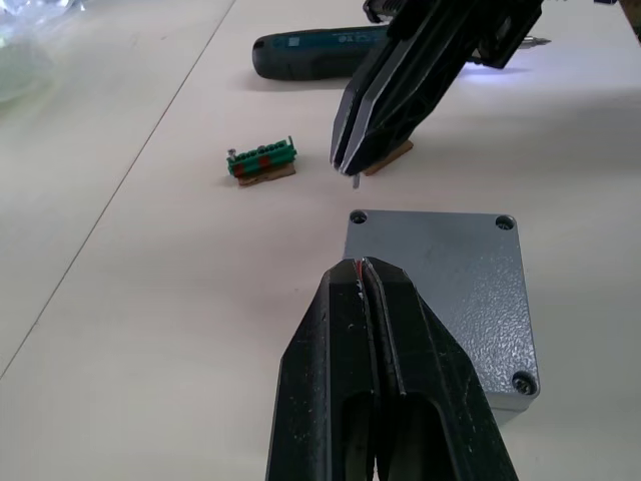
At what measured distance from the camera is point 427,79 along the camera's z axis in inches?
5.46

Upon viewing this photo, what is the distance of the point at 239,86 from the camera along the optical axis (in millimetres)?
355

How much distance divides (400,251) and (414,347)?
0.346ft

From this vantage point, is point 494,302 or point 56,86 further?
point 56,86

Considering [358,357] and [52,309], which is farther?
[52,309]

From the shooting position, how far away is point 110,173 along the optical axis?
30.8 centimetres

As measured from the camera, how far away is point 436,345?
0.211ft

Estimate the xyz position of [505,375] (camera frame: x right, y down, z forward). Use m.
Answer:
(0.063, 0.046, 0.133)

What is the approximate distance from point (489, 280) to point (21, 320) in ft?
0.89

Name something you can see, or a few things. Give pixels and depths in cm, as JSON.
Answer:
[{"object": "electric screwdriver", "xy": [321, 50], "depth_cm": 31.5}]

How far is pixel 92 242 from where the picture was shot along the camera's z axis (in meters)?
0.27

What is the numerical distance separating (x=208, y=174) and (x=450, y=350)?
26.1cm

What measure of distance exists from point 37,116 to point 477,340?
429mm

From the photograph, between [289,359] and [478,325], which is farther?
[478,325]

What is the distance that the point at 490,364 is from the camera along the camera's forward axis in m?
0.14

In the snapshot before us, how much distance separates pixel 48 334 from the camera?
0.23 m

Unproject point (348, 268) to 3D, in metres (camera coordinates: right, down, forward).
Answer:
(0.006, 0.006, 0.086)

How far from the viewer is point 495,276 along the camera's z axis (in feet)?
0.51
